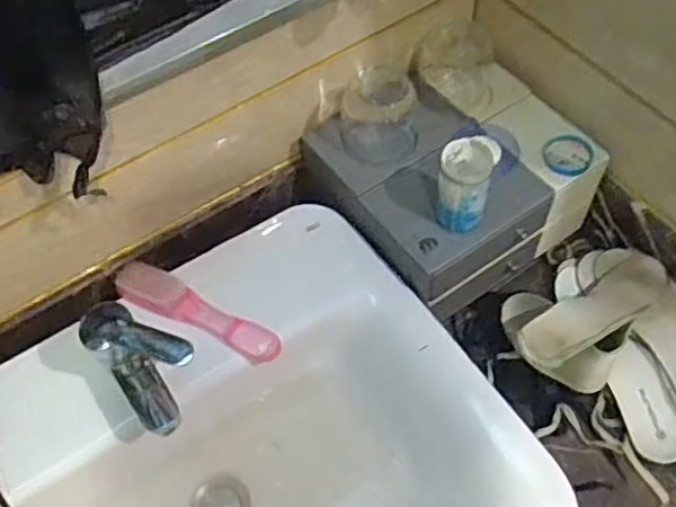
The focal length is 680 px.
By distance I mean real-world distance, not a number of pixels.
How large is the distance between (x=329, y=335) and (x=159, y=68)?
12.51 inches

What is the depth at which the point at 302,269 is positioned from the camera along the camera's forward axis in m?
0.749

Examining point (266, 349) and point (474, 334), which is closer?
point (266, 349)

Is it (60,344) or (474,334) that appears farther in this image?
(474,334)

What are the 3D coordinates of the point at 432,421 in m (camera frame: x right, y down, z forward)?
(0.093, 0.167, 0.671)

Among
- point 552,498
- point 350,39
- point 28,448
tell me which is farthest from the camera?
point 350,39

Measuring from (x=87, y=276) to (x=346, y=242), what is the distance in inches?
11.33

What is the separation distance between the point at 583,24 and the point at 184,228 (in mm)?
483

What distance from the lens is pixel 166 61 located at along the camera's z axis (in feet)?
1.958

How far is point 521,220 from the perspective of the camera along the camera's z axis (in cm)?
71.7

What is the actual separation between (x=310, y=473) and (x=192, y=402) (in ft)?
0.484

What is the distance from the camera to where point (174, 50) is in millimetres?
595

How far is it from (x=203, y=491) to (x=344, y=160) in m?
0.381

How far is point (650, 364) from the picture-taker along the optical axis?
0.727 metres

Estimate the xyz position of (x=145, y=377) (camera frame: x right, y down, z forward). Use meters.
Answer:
(-0.175, 0.113, 0.615)

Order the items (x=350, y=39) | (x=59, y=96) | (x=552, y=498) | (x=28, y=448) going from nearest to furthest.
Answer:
1. (x=59, y=96)
2. (x=552, y=498)
3. (x=28, y=448)
4. (x=350, y=39)

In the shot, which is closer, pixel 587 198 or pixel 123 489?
pixel 123 489

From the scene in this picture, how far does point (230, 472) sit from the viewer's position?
713 millimetres

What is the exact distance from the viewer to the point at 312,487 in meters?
0.699

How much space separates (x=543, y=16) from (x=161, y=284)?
498mm

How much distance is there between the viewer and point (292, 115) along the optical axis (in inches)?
30.60

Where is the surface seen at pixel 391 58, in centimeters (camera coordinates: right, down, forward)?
(6.5, -23.7, 82.6)

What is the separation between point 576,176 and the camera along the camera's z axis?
28.44 inches
